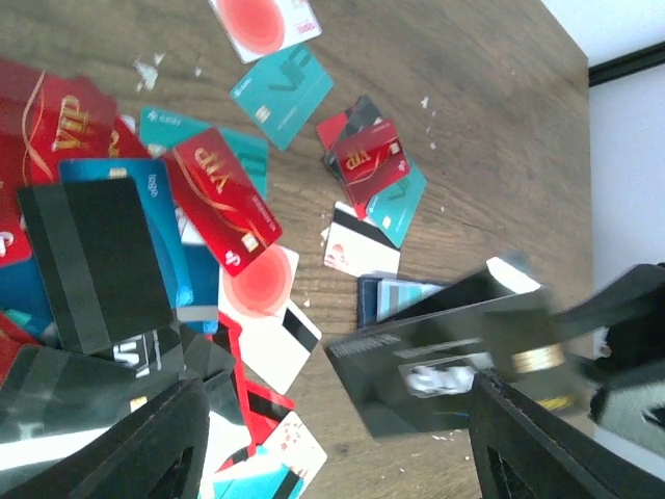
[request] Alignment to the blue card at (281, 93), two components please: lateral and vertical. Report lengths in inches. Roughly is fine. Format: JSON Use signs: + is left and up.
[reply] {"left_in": 2, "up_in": 2}
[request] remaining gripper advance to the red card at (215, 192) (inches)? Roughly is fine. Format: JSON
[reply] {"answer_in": 7}
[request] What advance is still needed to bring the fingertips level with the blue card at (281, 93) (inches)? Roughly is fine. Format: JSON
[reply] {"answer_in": 10}
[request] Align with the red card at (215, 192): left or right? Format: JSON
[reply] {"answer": "left"}
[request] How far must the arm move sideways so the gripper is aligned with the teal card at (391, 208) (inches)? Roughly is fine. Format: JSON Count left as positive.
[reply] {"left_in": -2}
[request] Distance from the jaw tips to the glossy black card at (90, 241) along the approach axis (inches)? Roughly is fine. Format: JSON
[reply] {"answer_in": 5}
